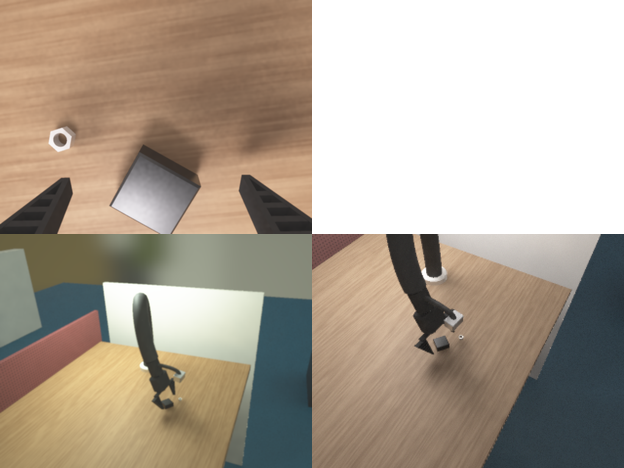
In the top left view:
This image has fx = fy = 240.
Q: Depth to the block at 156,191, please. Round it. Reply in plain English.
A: Estimated at 0.13 metres.
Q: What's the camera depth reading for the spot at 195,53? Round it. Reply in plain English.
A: About 0.14 metres from the camera.
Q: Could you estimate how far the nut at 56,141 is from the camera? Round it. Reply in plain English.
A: Around 0.15 metres.
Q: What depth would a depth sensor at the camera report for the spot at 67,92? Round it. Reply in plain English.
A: Depth: 0.15 metres.
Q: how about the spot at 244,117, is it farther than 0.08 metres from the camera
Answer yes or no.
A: Yes.
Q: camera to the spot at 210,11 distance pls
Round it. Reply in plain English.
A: 0.13 metres.
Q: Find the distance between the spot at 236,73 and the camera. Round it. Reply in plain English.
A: The depth is 0.14 metres.
